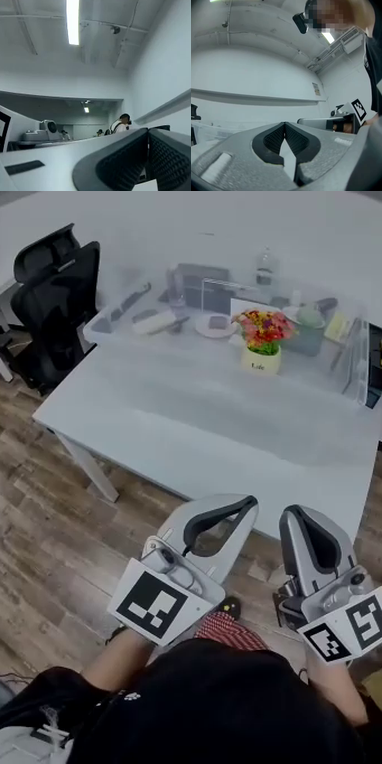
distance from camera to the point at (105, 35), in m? Its depth is about 2.64 metres.
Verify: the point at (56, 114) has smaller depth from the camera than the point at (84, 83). No
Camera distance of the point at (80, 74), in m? Close to 3.52 metres.
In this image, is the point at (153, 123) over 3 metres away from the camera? No
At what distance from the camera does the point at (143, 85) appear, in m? Its depth is about 2.31 metres.
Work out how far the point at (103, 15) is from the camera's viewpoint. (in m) It's roughly 2.16 metres from the lens.
